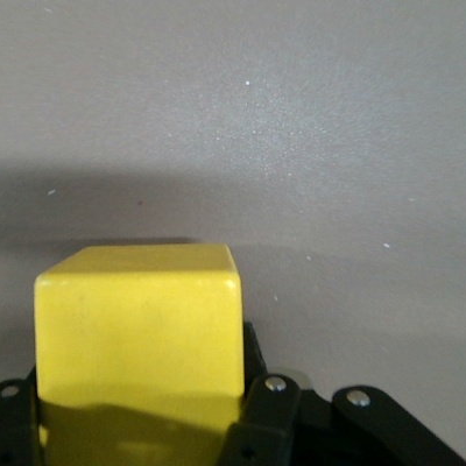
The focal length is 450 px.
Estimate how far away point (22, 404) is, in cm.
11.0
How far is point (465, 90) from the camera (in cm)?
17.5
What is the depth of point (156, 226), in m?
0.175
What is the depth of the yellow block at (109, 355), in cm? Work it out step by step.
True span ~ 5.0 cm
Edge pixels: (36, 355), (242, 355)
Span in the image = 242 - 36 = 206 px
Depth = focal length * true span / span in the image = 450 * 5.0 / 206 = 10.9 cm
